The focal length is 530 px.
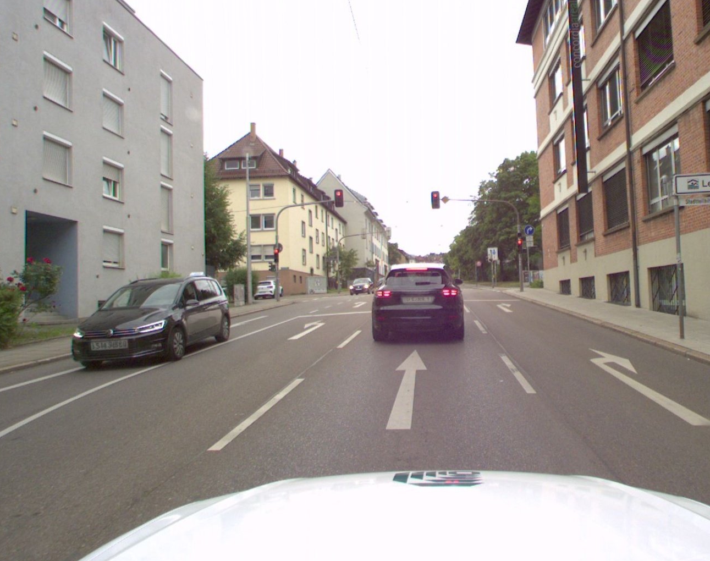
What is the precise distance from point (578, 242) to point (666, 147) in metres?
7.18

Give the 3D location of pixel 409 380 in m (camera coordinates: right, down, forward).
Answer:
(0.82, 1.39, 7.48)

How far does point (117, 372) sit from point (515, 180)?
4751 centimetres

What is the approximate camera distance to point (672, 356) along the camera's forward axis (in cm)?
858

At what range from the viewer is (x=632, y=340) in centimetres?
1045

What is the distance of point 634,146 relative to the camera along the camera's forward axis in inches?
613

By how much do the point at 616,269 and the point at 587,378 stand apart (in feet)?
41.5

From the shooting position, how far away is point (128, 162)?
24.5 m

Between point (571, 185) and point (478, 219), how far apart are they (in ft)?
125

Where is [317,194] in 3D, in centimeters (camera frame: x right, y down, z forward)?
(-430, -1101, 6997)

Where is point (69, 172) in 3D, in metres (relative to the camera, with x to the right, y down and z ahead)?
(-10.05, -3.87, 20.82)

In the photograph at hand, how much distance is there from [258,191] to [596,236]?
40.7 metres

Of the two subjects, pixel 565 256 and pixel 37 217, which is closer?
pixel 37 217

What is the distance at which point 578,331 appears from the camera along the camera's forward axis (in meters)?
12.3

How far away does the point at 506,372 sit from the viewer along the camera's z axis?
7.59m

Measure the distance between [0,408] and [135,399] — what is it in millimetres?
1699

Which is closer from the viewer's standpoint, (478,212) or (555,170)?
(555,170)

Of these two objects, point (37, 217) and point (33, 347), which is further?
point (37, 217)

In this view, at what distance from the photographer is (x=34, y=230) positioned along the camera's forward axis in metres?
21.3

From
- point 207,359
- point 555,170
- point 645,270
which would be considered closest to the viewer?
point 207,359

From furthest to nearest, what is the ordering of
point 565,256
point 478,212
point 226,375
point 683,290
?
1. point 478,212
2. point 565,256
3. point 683,290
4. point 226,375

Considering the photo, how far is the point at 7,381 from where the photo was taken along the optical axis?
1019 centimetres

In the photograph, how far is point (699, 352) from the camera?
8.11 metres
